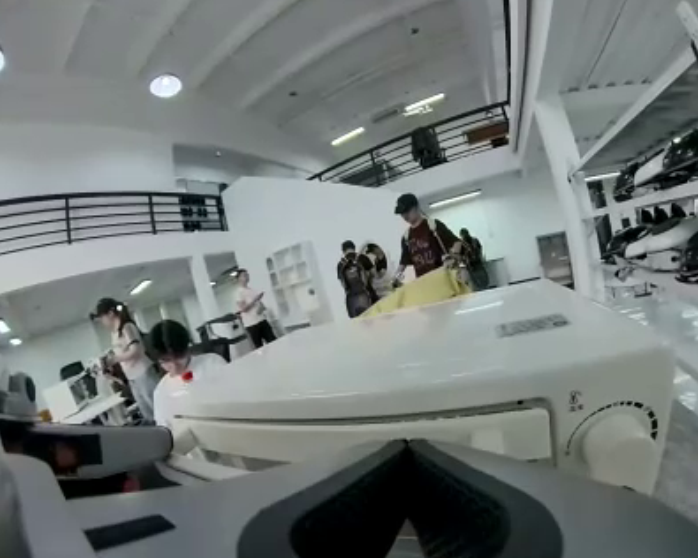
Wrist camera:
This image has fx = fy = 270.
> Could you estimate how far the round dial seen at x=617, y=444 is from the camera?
about 0.07 m
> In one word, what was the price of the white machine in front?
Unknown
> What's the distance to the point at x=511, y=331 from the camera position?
about 0.16 m
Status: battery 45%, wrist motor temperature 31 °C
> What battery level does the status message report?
45%
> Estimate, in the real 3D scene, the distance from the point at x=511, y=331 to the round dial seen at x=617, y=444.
about 0.10 m
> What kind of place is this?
It is a large, white indoor workspace with an upper level behind black railings.
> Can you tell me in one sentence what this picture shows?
A wide-angle view past dark gripper fingers shows a white machine with a round knob up close, and several people standing or working in a bright, high-ceilinged room behind it.
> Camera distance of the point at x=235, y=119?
about 5.26 m
